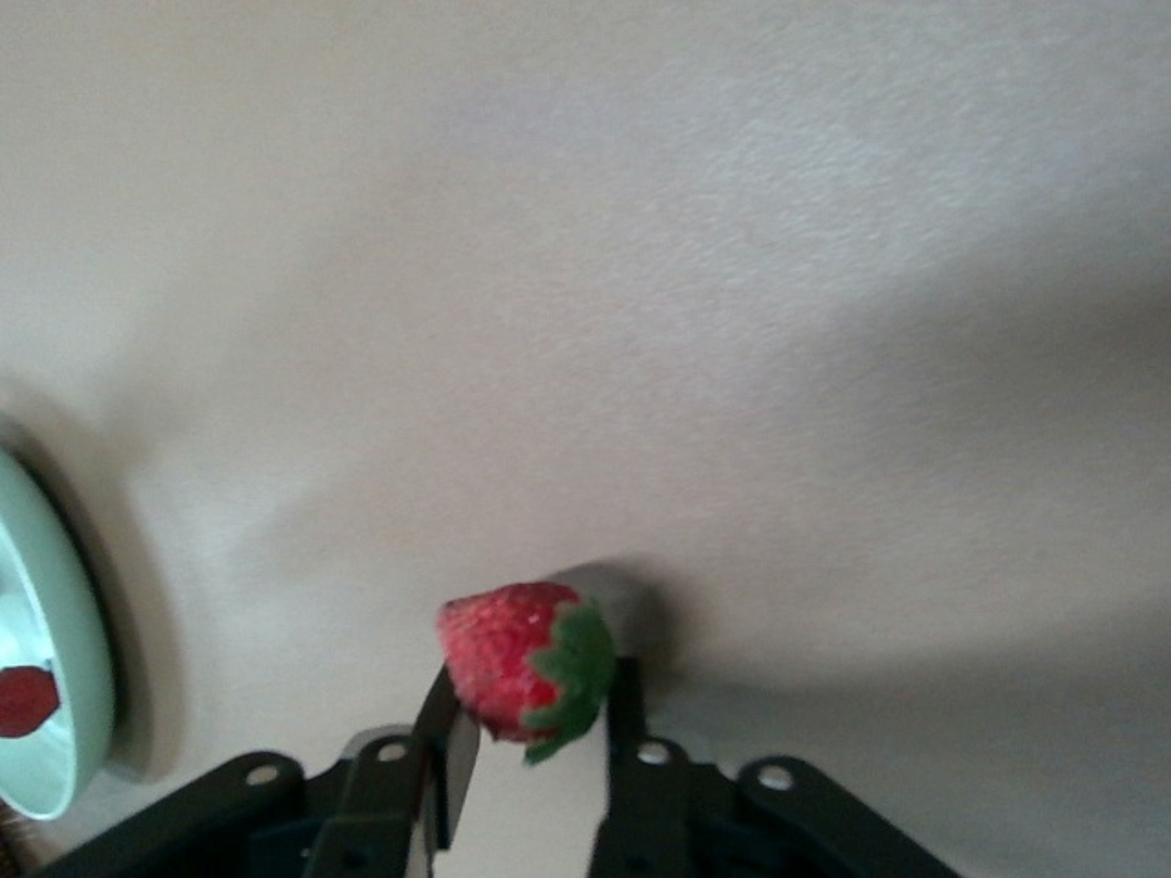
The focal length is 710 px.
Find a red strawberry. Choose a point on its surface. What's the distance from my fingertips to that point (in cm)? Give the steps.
Where the fingertips would meet: pixel (543, 699), depth ≈ 16.4 cm
Red strawberry: pixel (30, 699), depth ≈ 31.6 cm
Forward = object depth - fingertip depth = 31.6 - 16.4 = 15.2 cm
Right of the fingertips ≈ -24.1 cm
Down from the fingertips ≈ 5.6 cm
Distance = sqrt(forward^2 + right^2 + down^2) = sqrt(15.2^2 + (-24.1)^2 + 5.6^2) = 29.0 cm
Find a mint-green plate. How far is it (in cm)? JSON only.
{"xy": [50, 621], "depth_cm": 26.9}
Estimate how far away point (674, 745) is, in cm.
11.8
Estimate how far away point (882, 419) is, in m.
0.12
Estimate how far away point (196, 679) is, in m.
0.28
